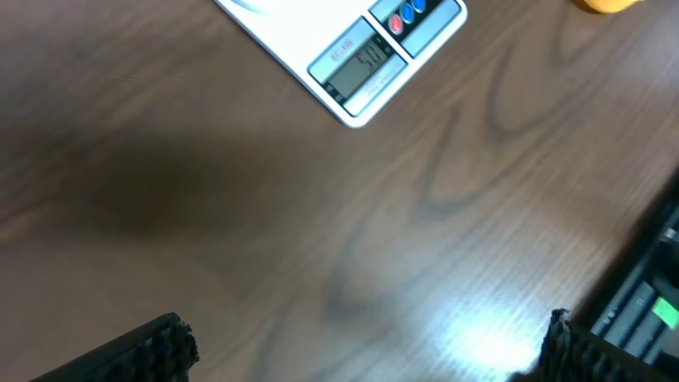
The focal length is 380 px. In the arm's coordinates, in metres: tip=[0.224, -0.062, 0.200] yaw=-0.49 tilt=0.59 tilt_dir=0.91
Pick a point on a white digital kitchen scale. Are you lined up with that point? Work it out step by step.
White digital kitchen scale: pixel (353, 45)
Going straight down, the gripper lands at: (339, 282)
Error right in the picture ≈ 0.007 m
Error up in the picture ≈ 0.191 m
Picture right, in the arm's axes = (cos(yaw), sin(yaw)) = (cos(-0.49), sin(-0.49)) = (0.882, -0.471)
Picture up, in the arm's axes = (-sin(yaw), cos(yaw)) = (0.471, 0.882)
Move = error right × picture right + error up × picture up = 0.007 × (0.882, -0.471) + 0.191 × (0.471, 0.882) = (0.096, 0.165) m
New position = tip + move = (0.224, -0.062) + (0.096, 0.165) = (0.320, 0.103) m
Distance to move = √(0.096² + 0.165²) = 0.191 m
Lined up (within 0.02 m)? 0.191 ≥ 0.02, so no
